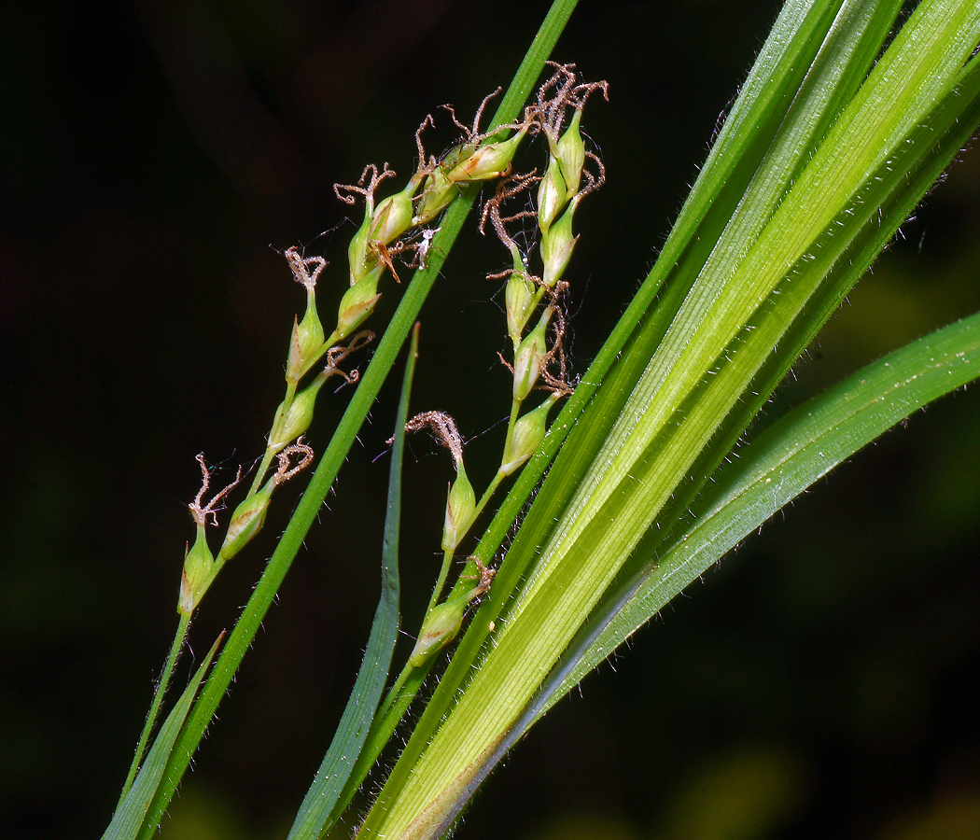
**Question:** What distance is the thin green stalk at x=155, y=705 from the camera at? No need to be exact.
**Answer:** Roughly 40 millimetres.

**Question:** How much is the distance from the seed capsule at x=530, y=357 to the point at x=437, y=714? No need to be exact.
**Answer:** Roughly 18 millimetres.

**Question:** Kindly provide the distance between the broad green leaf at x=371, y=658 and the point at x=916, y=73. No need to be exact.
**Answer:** Roughly 36 millimetres.

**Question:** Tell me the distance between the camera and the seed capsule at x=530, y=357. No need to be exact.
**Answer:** Roughly 41 millimetres.

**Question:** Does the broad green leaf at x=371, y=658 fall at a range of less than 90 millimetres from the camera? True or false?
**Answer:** True.

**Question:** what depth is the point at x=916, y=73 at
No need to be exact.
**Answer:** Roughly 37 millimetres.

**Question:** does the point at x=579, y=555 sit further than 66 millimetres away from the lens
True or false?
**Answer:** False.

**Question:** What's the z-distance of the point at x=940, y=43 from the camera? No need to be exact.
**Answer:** Roughly 37 millimetres.

